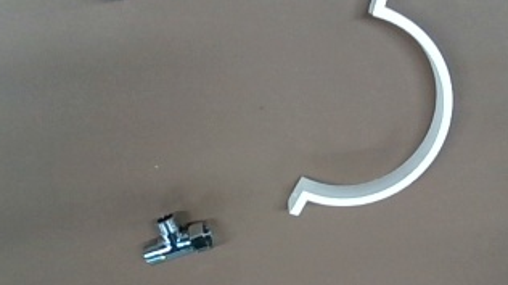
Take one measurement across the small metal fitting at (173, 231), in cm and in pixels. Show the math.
Physical size ≈ 3.6 cm
Edges: (169, 214), (180, 254)
Apparent size = √((180 - 169)² + (254 - 214)²) = 41 px
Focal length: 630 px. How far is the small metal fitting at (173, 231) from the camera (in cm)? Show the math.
Distance from the camera = focal length · physical size / apparent size = 630 · 3.6 / 41 = 55.3 cm
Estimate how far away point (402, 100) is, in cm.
49.6
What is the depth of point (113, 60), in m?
0.489
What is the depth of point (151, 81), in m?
0.494
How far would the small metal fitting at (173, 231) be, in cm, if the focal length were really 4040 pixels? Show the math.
Distance from the camera = focal length · physical size / apparent size = 4040 · 3.6 / 41 = 354.7 cm
